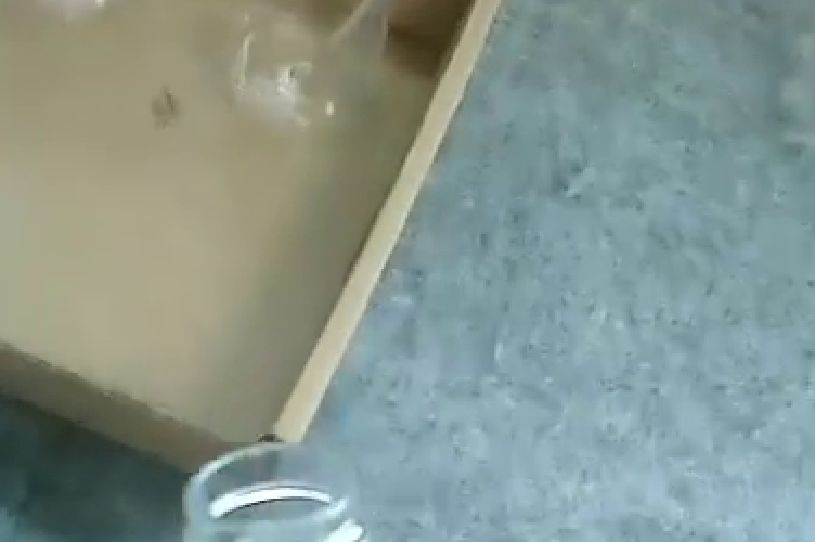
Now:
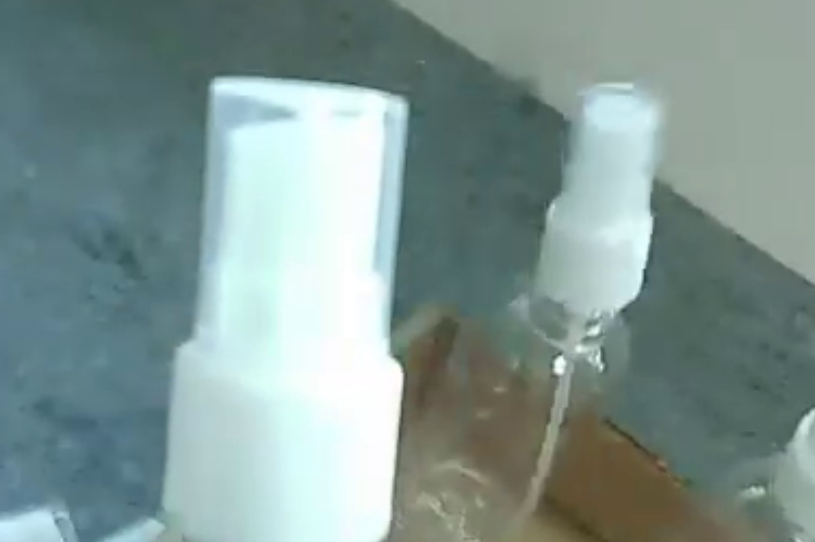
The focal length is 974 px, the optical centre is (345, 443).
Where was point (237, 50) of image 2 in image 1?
out of view
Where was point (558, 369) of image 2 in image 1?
out of view
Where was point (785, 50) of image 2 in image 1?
out of view
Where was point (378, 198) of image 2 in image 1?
out of view
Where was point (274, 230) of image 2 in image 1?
out of view
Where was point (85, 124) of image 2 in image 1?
out of view
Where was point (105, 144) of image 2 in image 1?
out of view
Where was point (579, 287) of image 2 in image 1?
out of view
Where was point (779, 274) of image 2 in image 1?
out of view
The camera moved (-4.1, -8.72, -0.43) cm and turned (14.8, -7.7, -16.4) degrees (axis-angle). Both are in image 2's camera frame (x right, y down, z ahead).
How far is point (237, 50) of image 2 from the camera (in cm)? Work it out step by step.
In image 1: out of view, so can't triangulate
Depth by eye ~ 40.8 cm
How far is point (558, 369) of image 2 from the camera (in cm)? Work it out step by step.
In image 1: out of view, so can't triangulate
Depth by eye ~ 23.2 cm
